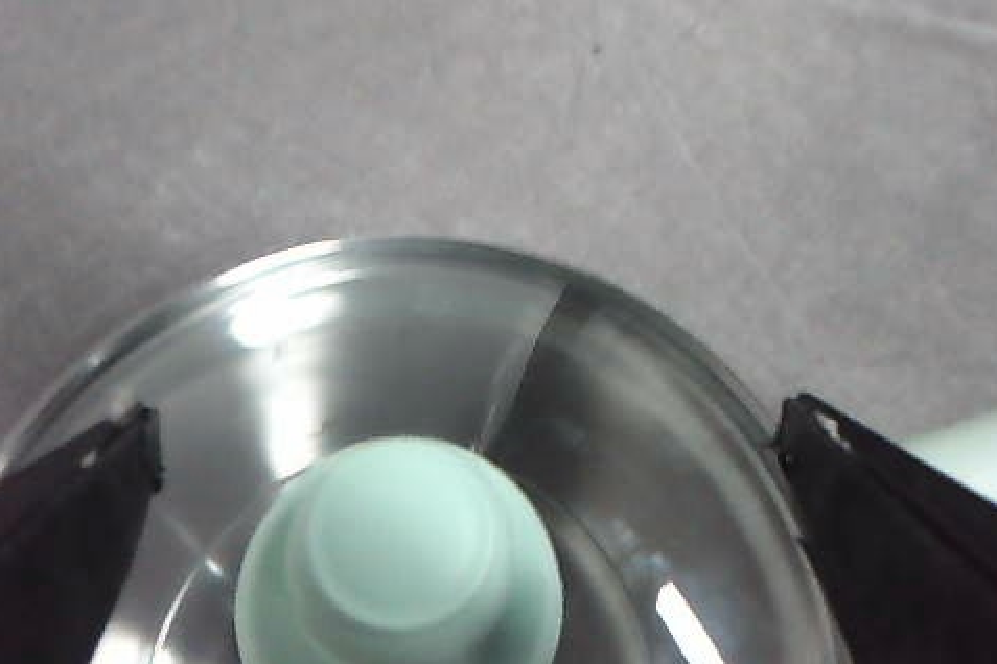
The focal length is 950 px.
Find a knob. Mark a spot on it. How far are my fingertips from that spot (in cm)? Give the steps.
Where the fingertips would meet: pixel (478, 429), depth ≈ 12.3 cm
Knob: pixel (398, 579), depth ≈ 13.1 cm
Ahead = object depth - fingertip depth = 13.1 - 12.3 = 0.8 cm
Right of the fingertips ≈ -1.1 cm
Down from the fingertips ≈ 2.2 cm
Distance = √(ahead² + right² + down²) = √(0.8² + (-1.1)² + 2.2²) = 2.6 cm
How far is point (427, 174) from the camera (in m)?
0.408
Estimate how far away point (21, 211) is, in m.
0.384
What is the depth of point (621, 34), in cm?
46.8
